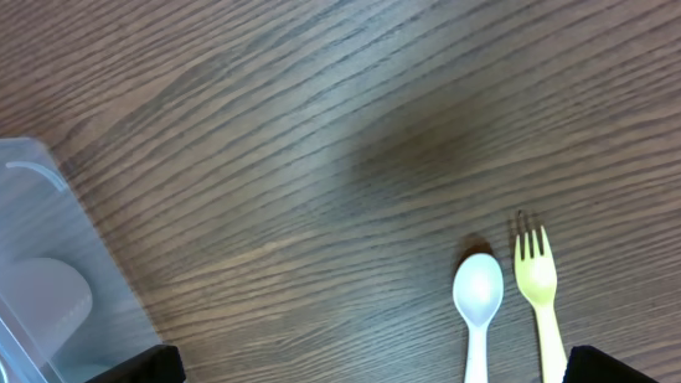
> Would you need to slide right to line up with the green fork? Answer yes or no.
Yes.
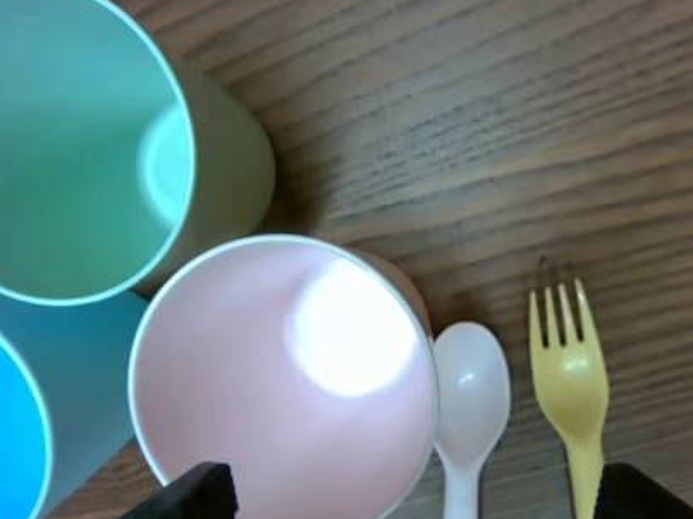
> Would you need to slide right to line up with the white spoon? Answer yes or no.
Yes.
